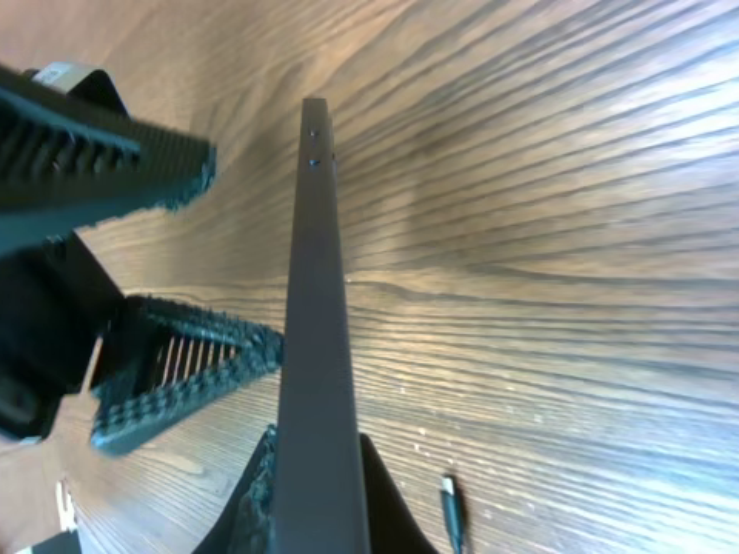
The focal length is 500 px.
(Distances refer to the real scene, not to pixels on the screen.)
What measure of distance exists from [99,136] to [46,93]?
18 millimetres

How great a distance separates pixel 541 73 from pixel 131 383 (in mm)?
199

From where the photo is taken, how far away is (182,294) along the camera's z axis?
40.0cm

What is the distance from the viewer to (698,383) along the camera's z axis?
18.0 cm

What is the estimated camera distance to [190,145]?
0.385 feet

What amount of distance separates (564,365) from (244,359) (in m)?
0.129

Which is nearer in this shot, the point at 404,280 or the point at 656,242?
the point at 656,242

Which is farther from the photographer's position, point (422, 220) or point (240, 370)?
point (422, 220)

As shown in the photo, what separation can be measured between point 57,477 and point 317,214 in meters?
0.882

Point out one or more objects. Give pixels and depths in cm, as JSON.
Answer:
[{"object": "smartphone", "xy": [317, 308], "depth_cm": 8.5}]

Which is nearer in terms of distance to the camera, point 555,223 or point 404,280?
point 555,223

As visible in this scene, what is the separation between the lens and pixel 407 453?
27.3 centimetres

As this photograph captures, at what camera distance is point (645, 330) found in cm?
18.8

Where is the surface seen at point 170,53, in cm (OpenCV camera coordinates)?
(-14.7, -16.5, 35.5)

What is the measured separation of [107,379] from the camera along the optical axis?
0.628 ft

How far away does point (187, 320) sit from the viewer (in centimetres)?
20.2

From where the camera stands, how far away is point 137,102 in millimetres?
397

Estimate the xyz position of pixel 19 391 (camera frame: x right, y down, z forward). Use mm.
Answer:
(-119, 39, 161)
